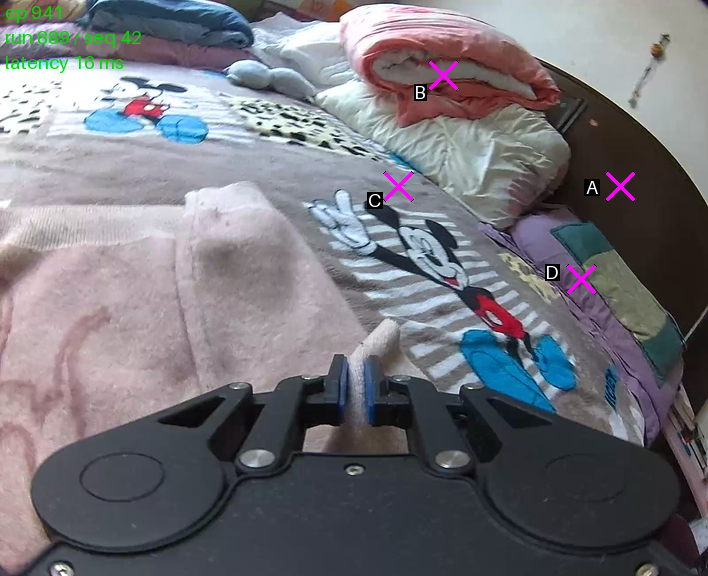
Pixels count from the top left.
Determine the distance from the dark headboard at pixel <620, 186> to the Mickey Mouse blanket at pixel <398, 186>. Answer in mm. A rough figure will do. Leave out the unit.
751
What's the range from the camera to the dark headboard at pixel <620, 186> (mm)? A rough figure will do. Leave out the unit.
720
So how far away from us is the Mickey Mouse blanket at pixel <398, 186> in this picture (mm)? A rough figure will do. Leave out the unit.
540
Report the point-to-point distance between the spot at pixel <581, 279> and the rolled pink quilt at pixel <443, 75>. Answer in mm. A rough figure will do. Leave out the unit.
567
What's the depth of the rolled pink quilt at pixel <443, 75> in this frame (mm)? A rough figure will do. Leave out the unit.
659
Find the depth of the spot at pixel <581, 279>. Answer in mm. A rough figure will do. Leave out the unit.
591
